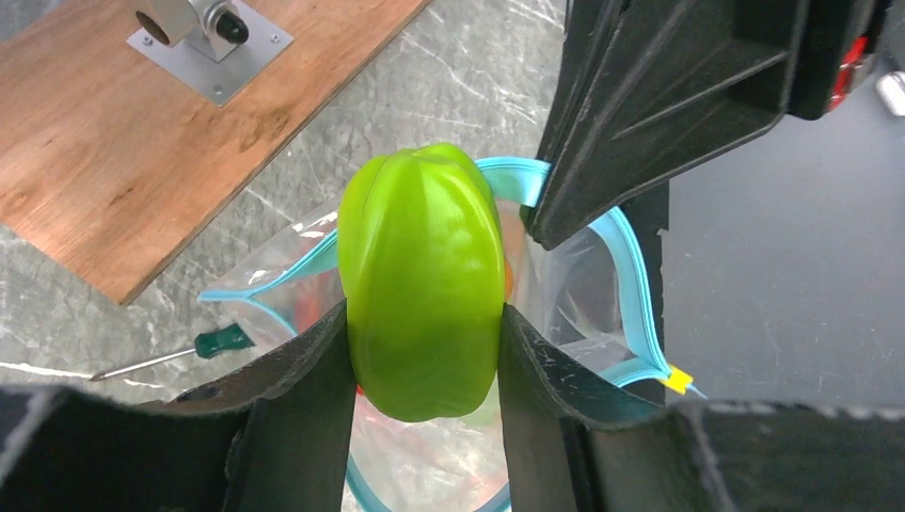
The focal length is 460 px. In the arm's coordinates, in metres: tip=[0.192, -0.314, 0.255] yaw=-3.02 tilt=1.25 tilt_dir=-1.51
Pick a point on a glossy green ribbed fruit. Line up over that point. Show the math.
Glossy green ribbed fruit: pixel (422, 283)
Spot straight below the gripper: (432, 312)
Gap right in the picture ≈ -0.008 m
Gap up in the picture ≈ 0.001 m
Picture right, in the arm's axes = (cos(yaw), sin(yaw)) = (cos(-3.02), sin(-3.02)) = (-0.993, -0.121)
Picture up, in the arm's axes = (-sin(yaw), cos(yaw)) = (0.121, -0.993)
Move = gap right · picture right + gap up · picture up = -0.008 · (-0.993, -0.121) + 0.001 · (0.121, -0.993) = (0.008, 0.000) m
Target = tip + move = (0.192, -0.314) + (0.008, 0.000) = (0.200, -0.314) m
Distance to move = √(0.008² + 0.000²) = 0.008 m
Lined up to begin with (within 0.02 m)? 0.008 < 0.02, so yes
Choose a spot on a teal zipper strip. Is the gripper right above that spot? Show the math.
Teal zipper strip: pixel (630, 268)
Spot straight below the gripper: (432, 312)
Gap right in the picture ≈ 0.069 m
Gap up in the picture ≈ 0.019 m
Picture right, in the arm's axes = (cos(yaw), sin(yaw)) = (cos(-3.02), sin(-3.02)) = (-0.993, -0.121)
Picture up, in the arm's axes = (-sin(yaw), cos(yaw)) = (0.121, -0.993)
Move = gap right · picture right + gap up · picture up = 0.069 · (-0.993, -0.121) + 0.019 · (0.121, -0.993) = (-0.066, -0.027) m
Target = tip + move = (0.192, -0.314) + (-0.066, -0.027) = (0.126, -0.341) m
Distance to move = √((-0.066)² + (-0.027)²) = 0.071 m
Lined up (within 0.02 m)? 0.071 ≥ 0.02, so no
